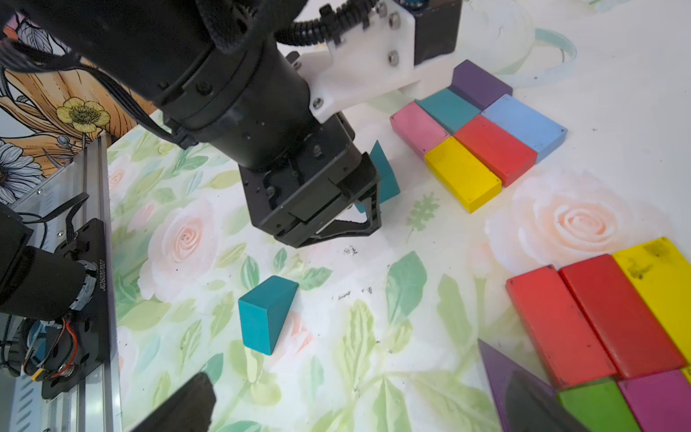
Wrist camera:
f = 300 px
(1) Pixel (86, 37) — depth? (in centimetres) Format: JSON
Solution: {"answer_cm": 10.5}
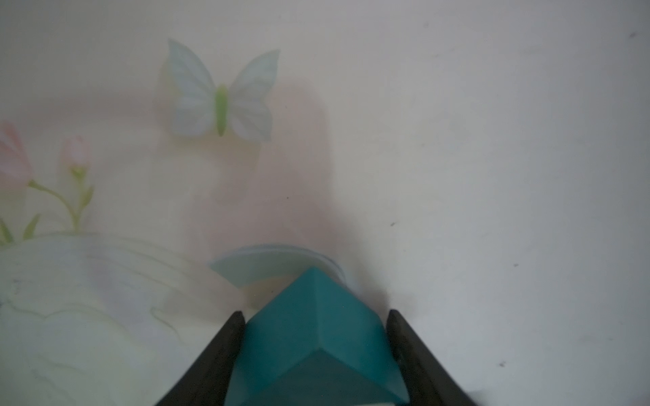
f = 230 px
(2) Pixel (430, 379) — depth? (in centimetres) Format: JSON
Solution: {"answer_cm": 6.2}
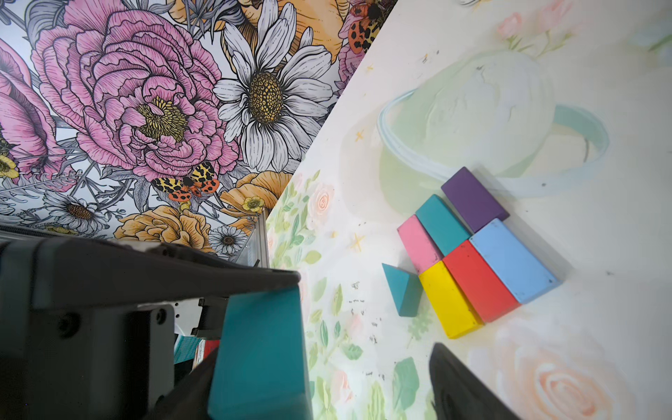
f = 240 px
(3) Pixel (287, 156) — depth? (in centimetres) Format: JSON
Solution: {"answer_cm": 63.4}
